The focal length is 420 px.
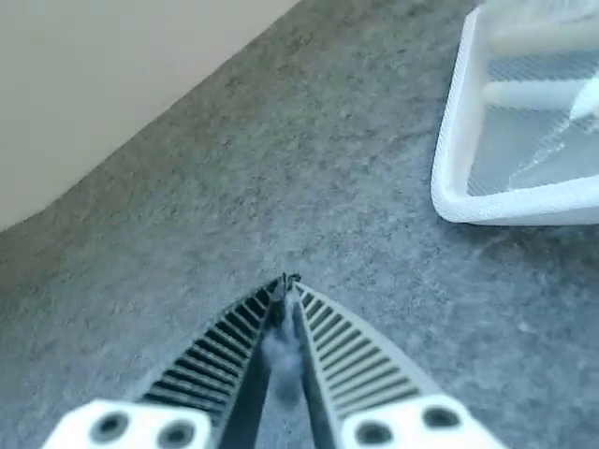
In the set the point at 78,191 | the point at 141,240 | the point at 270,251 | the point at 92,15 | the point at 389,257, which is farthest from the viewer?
the point at 78,191

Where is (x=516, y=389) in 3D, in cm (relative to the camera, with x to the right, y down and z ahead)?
(7.7, 5.9, 15.1)

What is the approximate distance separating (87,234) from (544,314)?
14.46 inches

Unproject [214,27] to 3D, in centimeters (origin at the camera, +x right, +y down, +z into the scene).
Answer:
(-8.2, -18.9, 41.1)

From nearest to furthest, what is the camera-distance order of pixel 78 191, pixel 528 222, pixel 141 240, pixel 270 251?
pixel 528 222
pixel 270 251
pixel 141 240
pixel 78 191

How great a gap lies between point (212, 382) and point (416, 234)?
0.14 meters

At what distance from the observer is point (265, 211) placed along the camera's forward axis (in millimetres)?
265

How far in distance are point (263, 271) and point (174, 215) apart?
0.368ft

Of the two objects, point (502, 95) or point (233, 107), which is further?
point (233, 107)

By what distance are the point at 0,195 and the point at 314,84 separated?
1.428 ft

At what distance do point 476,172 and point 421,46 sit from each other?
0.336 feet

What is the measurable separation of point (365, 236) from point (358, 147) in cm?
5.9

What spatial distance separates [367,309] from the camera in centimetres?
19.7

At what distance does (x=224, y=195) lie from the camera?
0.973 feet

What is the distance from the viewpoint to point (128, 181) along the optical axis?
39.2 centimetres

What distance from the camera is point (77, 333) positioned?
31.9 cm

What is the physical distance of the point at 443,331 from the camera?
0.17 m

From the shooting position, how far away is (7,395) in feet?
1.09

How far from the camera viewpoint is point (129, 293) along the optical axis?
0.30 m

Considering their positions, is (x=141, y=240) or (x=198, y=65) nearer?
(x=141, y=240)

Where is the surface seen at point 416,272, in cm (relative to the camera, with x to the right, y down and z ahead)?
(5.3, 2.2, 19.2)

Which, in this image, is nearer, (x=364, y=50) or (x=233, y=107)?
(x=364, y=50)

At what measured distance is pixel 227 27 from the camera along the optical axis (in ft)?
1.35
